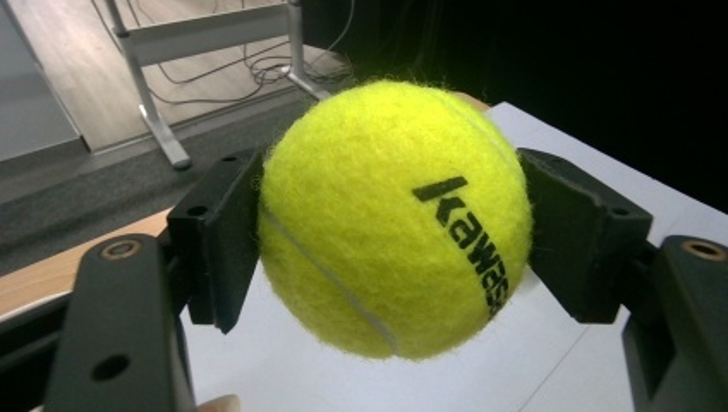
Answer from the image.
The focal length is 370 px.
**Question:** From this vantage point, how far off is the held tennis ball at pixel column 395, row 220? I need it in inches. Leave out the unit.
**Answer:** 2.4

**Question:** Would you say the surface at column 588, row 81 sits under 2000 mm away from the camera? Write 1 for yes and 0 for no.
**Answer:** 1

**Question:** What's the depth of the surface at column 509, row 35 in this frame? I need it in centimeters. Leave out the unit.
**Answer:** 131.2

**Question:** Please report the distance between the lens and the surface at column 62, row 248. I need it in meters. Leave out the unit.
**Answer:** 1.190

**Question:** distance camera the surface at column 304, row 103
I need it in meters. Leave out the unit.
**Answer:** 1.935

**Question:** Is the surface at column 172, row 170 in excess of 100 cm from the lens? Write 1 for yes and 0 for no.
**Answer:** 1

